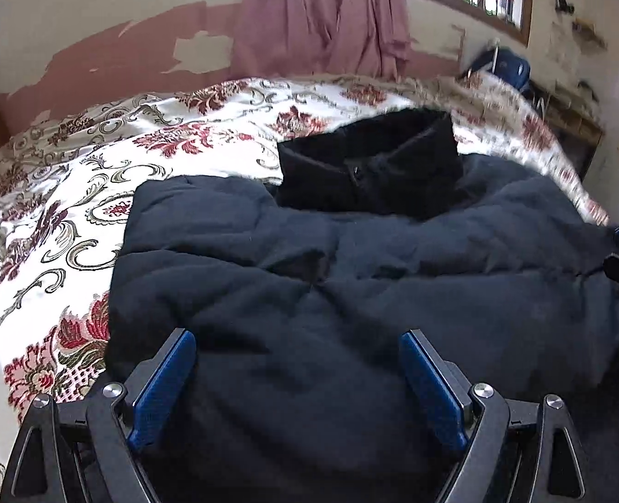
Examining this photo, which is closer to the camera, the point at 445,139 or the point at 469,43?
the point at 445,139

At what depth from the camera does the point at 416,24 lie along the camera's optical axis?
84.8cm

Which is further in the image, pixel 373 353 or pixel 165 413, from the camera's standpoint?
pixel 373 353

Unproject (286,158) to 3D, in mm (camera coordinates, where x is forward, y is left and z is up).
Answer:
(291, 23, 99)

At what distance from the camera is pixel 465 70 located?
1027mm

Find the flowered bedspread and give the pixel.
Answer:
[72,193]

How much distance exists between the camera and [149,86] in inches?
31.83

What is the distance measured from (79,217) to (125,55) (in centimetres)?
91.8

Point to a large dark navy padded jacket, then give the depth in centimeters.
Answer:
(349,294), 14.8 centimeters

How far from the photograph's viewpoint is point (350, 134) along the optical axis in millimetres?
324

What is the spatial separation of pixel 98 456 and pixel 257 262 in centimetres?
13.3

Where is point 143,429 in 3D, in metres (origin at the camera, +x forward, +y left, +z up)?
(0.060, 0.048, -0.052)

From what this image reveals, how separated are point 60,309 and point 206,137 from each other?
0.32 m

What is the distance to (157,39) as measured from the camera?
0.70 m

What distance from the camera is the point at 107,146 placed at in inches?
14.57

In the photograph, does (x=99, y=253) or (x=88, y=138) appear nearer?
(x=99, y=253)

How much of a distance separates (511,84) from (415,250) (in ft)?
4.09

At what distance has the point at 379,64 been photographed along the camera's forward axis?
0.91 meters

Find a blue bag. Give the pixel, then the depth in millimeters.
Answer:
(505, 64), 841 millimeters

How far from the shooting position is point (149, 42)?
2.259ft
